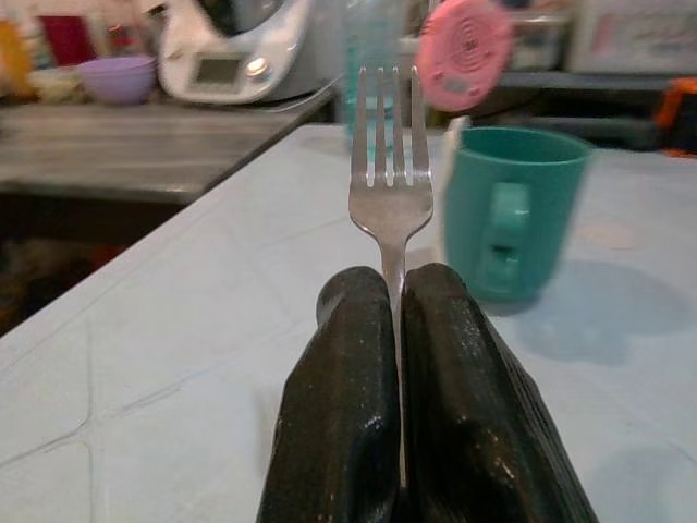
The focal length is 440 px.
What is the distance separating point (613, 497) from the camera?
0.158m

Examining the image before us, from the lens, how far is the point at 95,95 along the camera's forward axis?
843mm

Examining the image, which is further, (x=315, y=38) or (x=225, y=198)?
(x=315, y=38)

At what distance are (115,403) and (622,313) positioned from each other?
10.71 inches

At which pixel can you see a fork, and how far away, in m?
(389, 185), 0.125 m

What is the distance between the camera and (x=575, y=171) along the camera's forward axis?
21.2 centimetres

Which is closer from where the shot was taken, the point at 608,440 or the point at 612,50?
the point at 608,440

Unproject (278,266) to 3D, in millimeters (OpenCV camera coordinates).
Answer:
(-49, 8, 308)

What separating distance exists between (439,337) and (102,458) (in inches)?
6.53

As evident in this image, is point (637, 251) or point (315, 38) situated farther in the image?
point (315, 38)

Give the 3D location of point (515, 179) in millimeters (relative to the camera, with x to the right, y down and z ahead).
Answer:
(80, -36, 212)

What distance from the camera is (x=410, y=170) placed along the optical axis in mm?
128

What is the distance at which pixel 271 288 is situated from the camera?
28.3 centimetres

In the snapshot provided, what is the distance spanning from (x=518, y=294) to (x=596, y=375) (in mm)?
54

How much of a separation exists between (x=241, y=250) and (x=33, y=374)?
5.93 inches

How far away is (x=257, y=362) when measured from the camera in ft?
0.727

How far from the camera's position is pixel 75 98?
878 millimetres

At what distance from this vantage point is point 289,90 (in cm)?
82.3
